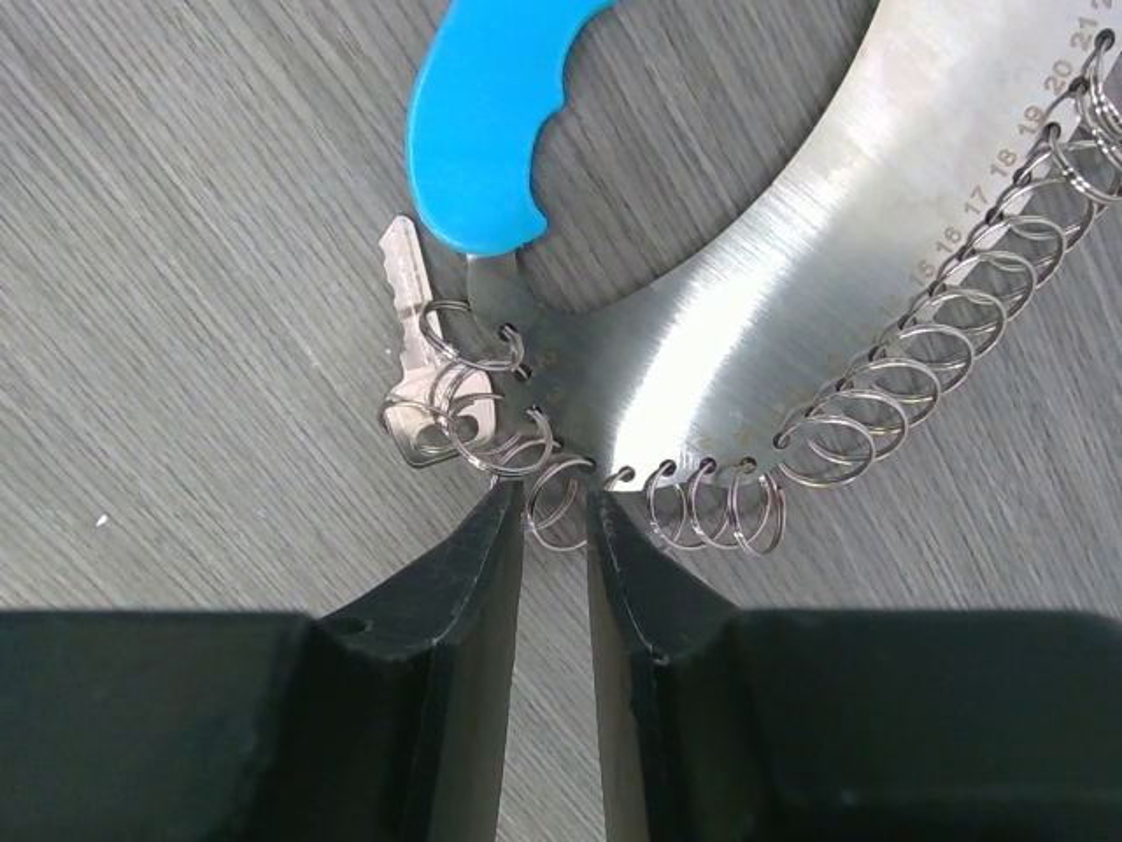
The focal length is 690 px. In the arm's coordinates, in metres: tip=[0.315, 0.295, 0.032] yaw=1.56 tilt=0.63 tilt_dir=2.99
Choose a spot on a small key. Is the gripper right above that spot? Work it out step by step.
Small key: at (411, 425)
Going straight down, the gripper lands at: (545, 480)
Error right in the picture ≈ -0.030 m
Error up in the picture ≈ 0.015 m
Picture right, in the arm's axes = (cos(yaw), sin(yaw)) = (cos(1.56), sin(1.56)) = (0.011, 1.000)
Picture up, in the arm's axes = (-sin(yaw), cos(yaw)) = (-1.000, 0.011)
Move = error right * picture right + error up * picture up = -0.030 * (0.011, 1.000) + 0.015 * (-1.000, 0.011) = (-0.015, -0.030) m
Target = tip + move = (0.315, 0.295) + (-0.015, -0.030) = (0.300, 0.265) m
Distance to move = sqrt((-0.015)^2 + (-0.030)^2) = 0.034 m
Lined up (within 0.02 m)? 0.034 >= 0.02, so no
